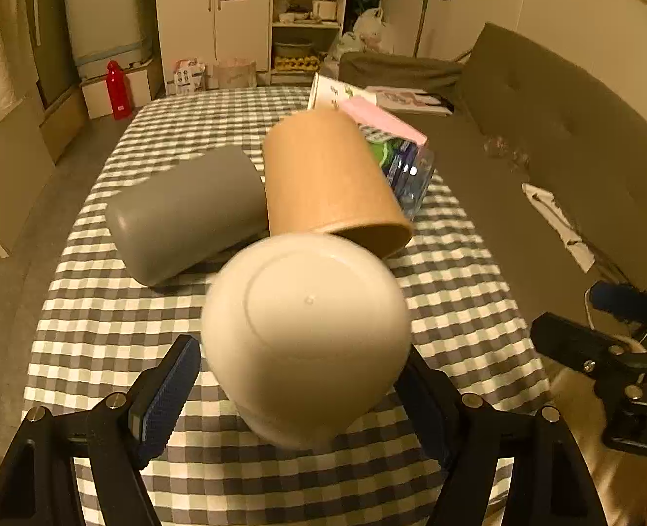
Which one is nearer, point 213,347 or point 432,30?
point 213,347

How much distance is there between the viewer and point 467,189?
0.703 metres

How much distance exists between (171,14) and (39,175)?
1.208m

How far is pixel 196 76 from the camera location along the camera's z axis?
147.8 centimetres

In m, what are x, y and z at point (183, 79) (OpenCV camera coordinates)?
(-0.824, -1.126, 1.456)

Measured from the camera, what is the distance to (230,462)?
5.18 inches

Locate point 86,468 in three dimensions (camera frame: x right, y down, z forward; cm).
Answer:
(-13.6, 12.4, 10.5)

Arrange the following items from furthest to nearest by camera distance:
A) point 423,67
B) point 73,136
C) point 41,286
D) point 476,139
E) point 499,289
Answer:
point 73,136, point 423,67, point 476,139, point 41,286, point 499,289

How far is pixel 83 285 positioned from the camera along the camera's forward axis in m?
0.183

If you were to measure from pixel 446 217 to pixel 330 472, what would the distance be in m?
0.245

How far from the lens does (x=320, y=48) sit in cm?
179.8

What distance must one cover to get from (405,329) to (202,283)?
0.522 feet

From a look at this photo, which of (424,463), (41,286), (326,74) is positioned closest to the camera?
(424,463)

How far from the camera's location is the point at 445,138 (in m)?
0.864

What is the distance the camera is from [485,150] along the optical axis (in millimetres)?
858

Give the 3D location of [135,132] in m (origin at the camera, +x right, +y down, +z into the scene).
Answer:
(-0.254, -0.182, 0.330)

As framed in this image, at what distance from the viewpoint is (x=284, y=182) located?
0.544ft

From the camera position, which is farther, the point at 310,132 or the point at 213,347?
the point at 310,132

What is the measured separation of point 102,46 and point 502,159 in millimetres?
2116

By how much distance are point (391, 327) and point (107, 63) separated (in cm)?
209.4

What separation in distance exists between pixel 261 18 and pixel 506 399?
206.5 centimetres

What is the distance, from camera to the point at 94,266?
0.195 meters

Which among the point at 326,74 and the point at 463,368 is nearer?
the point at 463,368
